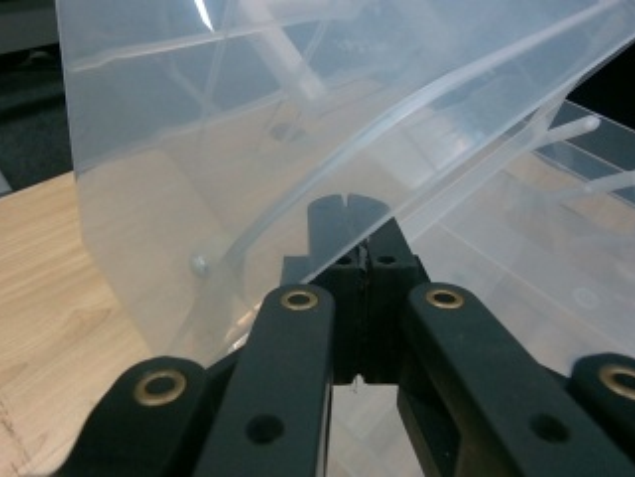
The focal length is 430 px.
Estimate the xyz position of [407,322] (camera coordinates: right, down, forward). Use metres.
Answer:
(0.016, 0.015, 0.076)

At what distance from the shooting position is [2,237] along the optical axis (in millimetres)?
381

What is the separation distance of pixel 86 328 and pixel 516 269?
14.22 inches

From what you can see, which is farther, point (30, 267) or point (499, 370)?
point (30, 267)

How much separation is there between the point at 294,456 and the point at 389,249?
0.052 metres

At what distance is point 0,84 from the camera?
1.683m

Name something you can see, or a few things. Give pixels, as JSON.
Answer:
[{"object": "thin clear wall", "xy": [221, 179]}]

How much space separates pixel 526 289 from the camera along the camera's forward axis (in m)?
0.368

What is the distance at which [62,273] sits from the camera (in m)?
0.365

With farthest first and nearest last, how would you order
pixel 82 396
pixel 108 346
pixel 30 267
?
1. pixel 30 267
2. pixel 108 346
3. pixel 82 396

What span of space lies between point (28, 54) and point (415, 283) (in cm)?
225.8

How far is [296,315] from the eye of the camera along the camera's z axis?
0.073m

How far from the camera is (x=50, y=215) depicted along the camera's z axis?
40.7cm

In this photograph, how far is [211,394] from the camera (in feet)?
0.206

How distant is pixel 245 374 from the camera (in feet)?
0.195

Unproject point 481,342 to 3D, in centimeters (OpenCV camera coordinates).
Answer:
(2.5, 1.6, 6.5)

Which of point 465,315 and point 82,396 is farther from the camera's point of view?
point 82,396

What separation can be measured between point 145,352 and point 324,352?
0.302 metres
